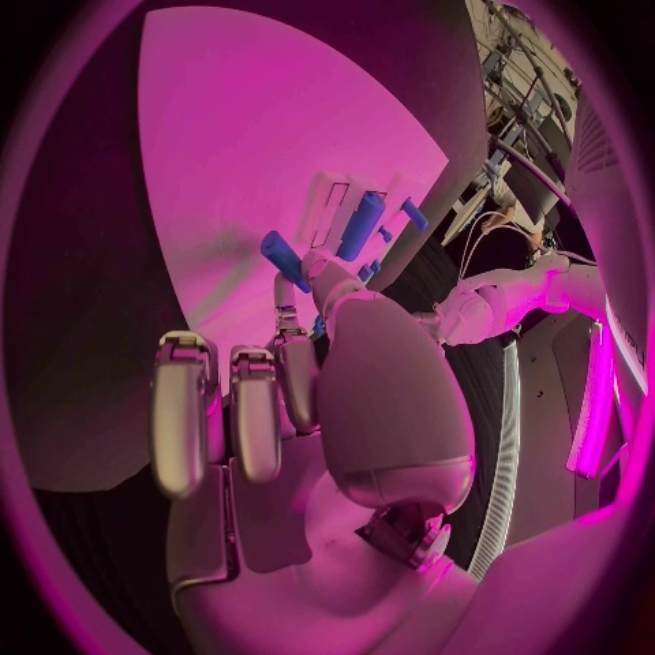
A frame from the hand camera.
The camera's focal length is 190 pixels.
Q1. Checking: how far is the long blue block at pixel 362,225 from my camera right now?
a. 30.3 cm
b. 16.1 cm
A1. b. 16.1 cm

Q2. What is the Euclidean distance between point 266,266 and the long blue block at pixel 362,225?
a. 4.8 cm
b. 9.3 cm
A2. b. 9.3 cm

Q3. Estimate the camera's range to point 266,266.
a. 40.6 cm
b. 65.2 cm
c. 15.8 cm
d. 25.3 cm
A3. c. 15.8 cm

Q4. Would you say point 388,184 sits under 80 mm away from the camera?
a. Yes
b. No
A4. b. No

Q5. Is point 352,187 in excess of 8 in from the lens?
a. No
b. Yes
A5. a. No

